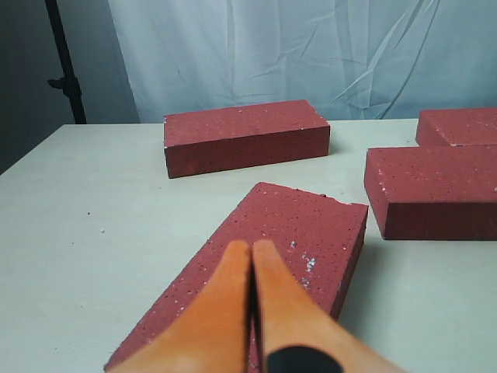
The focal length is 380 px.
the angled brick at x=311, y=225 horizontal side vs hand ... Right
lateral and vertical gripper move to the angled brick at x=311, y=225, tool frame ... Right: 5.8 cm / down: 10.2 cm
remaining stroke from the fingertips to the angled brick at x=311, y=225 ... 21.3 cm
